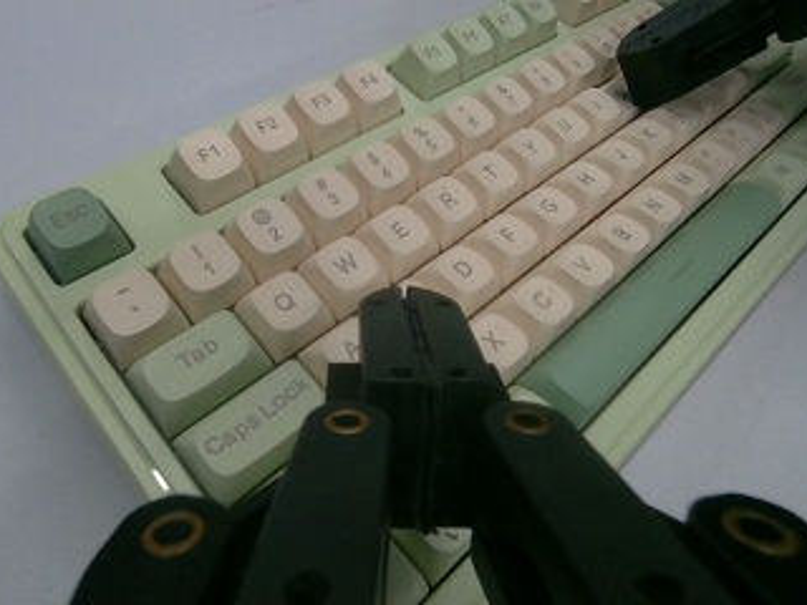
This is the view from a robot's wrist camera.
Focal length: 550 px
<question>width of the green Esc key at (79, 240) less than 4 centimeters?</question>
<answer>yes</answer>
<question>quick one: does the keyboard at (462, 170) move right or left to get to the green Esc key at (79, 240)?</question>
<answer>left</answer>
